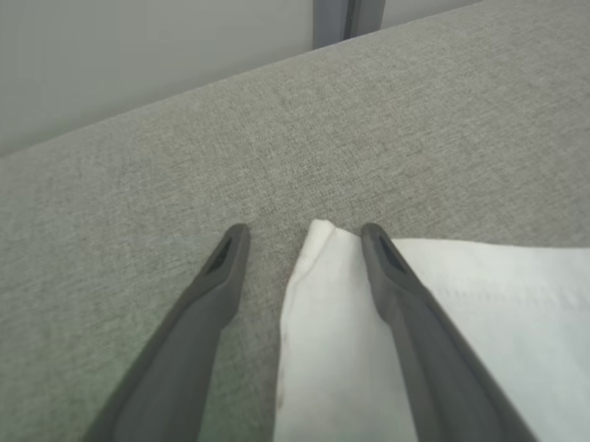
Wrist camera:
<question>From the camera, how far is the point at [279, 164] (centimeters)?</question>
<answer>11.4 cm.</answer>
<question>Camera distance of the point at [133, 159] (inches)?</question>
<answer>4.7 in.</answer>
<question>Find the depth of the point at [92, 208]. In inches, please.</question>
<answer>4.4 in.</answer>
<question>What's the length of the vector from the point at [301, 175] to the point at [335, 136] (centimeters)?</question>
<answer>2.2 cm.</answer>
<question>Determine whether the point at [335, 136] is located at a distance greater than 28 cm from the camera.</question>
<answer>Nope.</answer>
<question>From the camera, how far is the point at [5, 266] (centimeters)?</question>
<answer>10.6 cm.</answer>
